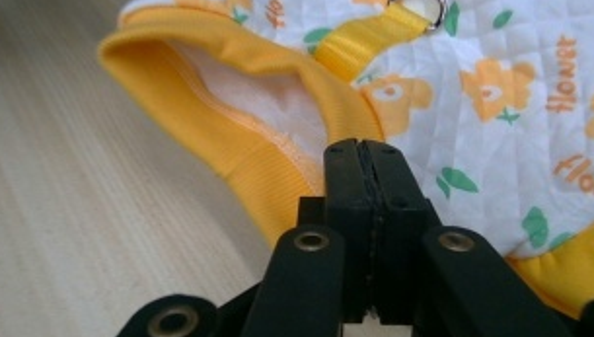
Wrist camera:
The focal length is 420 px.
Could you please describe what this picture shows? A black gripper is held over a white quilted cloth item with yellow ribbed trim and an orange flower print, lying on a light wood-grain surface.
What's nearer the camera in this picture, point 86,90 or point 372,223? point 372,223
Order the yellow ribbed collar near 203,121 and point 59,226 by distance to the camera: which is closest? yellow ribbed collar near 203,121
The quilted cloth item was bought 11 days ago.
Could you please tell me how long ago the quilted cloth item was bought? It was bought 11 days ago.
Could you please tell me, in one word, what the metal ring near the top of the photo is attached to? Strap
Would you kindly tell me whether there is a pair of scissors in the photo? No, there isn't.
